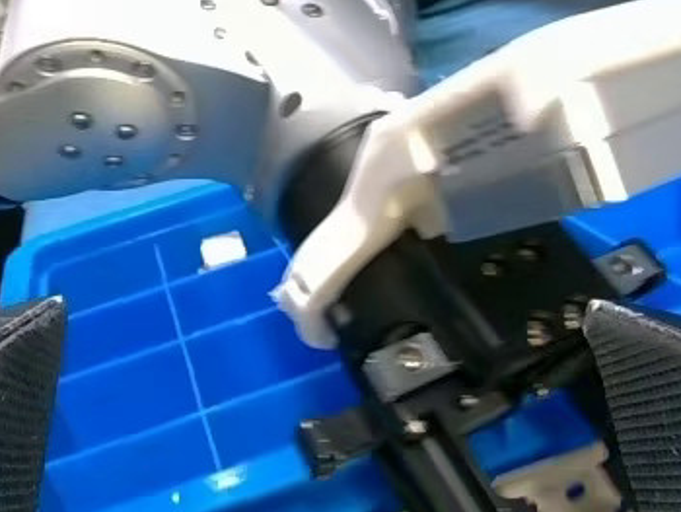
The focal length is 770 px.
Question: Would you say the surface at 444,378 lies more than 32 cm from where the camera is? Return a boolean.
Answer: false

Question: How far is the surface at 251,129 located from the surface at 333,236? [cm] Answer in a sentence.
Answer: The distance of the surface at 251,129 from the surface at 333,236 is about 4 cm.

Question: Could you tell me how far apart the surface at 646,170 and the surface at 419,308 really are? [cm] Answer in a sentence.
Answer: The distance from the surface at 646,170 to the surface at 419,308 is 6 cm.

